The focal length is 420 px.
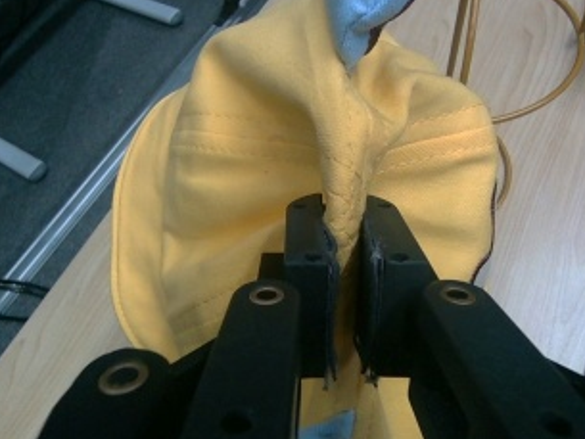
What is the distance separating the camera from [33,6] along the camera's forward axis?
5.717ft

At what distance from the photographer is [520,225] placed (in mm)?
402

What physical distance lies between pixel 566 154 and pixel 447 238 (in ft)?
1.235

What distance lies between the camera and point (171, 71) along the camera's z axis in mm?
1440

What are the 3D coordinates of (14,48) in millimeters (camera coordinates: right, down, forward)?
(-1105, -679, 1645)

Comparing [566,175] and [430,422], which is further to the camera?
[566,175]

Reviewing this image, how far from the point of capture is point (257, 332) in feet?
0.210

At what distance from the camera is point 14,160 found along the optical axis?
1.331m

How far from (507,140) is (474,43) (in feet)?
0.489

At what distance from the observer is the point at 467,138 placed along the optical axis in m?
0.137

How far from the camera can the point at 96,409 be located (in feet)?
0.171

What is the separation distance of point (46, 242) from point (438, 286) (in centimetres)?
137.4

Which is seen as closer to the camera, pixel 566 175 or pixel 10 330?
pixel 566 175

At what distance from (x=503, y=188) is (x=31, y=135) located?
59.76 inches

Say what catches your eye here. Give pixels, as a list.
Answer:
- pinched cap (315, 148)

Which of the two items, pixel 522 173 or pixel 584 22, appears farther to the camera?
pixel 584 22

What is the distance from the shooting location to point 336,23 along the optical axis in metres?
0.096

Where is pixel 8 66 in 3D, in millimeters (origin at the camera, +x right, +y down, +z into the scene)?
(-1100, -595, 1605)
